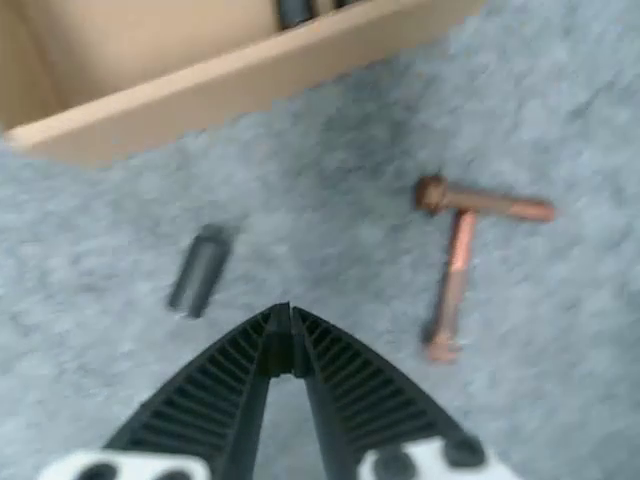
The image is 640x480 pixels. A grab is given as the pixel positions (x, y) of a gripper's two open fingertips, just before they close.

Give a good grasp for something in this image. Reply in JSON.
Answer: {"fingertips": [[431, 244], [480, 249]]}

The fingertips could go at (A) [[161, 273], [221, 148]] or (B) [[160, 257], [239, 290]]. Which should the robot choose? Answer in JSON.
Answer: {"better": "B", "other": "slips"}

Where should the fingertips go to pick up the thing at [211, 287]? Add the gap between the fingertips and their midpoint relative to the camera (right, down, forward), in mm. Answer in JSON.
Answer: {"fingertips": [[159, 258], [241, 288]], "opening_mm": 40, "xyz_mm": [-56, 16, 213]}

